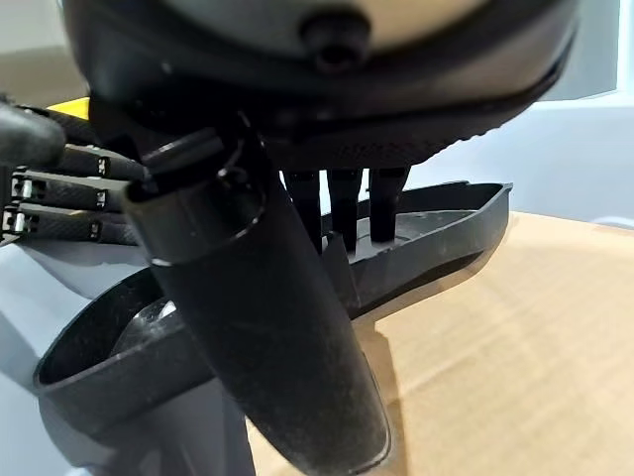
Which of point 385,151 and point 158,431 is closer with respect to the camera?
point 385,151

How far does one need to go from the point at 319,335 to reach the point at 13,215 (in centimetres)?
21.5

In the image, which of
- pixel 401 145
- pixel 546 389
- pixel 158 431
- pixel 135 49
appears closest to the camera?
pixel 135 49

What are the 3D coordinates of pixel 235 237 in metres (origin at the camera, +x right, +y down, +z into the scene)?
(-0.016, -0.002, 0.057)

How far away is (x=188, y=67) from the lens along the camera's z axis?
0.162ft

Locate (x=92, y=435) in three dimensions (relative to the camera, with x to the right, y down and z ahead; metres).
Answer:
(-0.110, 0.091, 0.145)

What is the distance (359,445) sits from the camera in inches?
3.21

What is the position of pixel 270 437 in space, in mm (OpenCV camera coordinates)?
(-12, 50, 79)

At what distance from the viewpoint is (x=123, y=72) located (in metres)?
0.051

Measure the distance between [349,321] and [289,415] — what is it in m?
0.027

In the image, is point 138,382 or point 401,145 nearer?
point 401,145

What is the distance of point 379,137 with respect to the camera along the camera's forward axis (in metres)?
0.066

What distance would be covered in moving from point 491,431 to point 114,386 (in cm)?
13.9

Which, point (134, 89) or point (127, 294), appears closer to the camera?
point (134, 89)

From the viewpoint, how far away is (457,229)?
0.454 feet

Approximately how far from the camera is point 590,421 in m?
0.089

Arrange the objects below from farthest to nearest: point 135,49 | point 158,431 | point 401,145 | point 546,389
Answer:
point 158,431 → point 546,389 → point 401,145 → point 135,49

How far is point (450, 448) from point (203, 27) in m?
0.119

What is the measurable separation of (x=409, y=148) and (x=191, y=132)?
48 millimetres

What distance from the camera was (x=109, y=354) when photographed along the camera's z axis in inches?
7.38

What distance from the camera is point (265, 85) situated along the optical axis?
0.052 m

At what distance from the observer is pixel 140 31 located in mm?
45

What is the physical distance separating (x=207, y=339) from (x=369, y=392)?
0.045m
